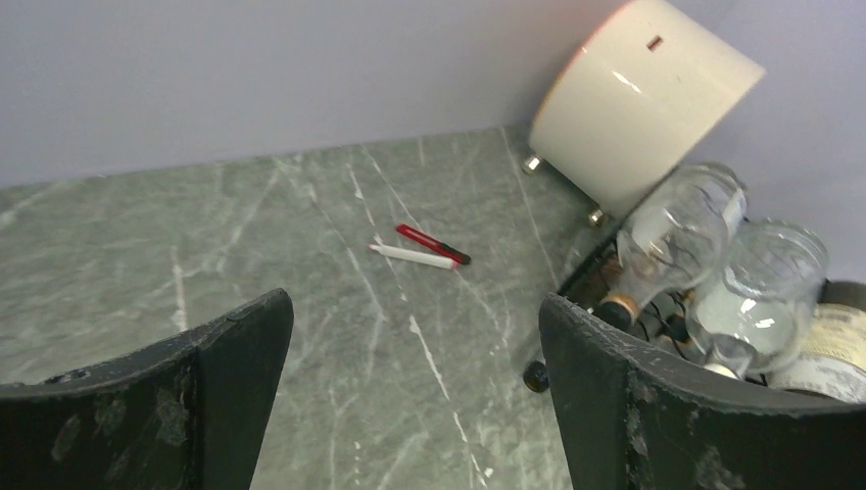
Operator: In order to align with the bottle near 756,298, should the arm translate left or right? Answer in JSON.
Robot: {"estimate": "right"}
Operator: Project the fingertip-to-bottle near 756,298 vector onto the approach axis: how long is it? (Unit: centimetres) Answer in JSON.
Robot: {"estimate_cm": 14}
